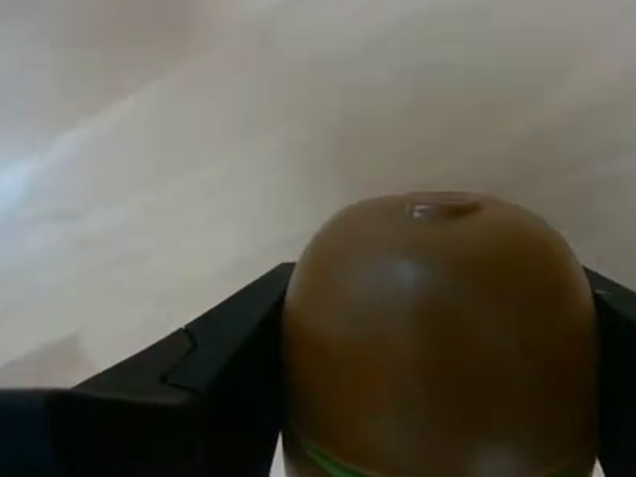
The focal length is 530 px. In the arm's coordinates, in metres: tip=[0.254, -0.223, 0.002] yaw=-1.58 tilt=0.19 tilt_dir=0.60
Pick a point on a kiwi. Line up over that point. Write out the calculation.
Kiwi: at (435, 330)
Where the gripper would land: (415, 282)
Error right in the image ≈ 0.003 m
Error up in the image ≈ 0.010 m (as if seen from straight overhead; perspective puts the point's pixel below the landing spot)
Image right, in the arm's axes = (cos(yaw), sin(yaw)) = (cos(-1.58), sin(-1.58)) = (-0.009, -1.000)
Image up, in the arm's axes = (-sin(yaw), cos(yaw)) = (1.000, -0.009)
Move = error right × image right + error up × image up = 0.003 × (-0.009, -1.000) + 0.010 × (1.000, -0.009) = (0.010, -0.003) m
Goal = tip + move = (0.254, -0.223) + (0.010, -0.003) = (0.264, -0.226) m
Distance to move = √(0.010² + (-0.003)²) = 0.010 m
Lined up before the move (within 0.02 m)? 0.010 < 0.02, so yes
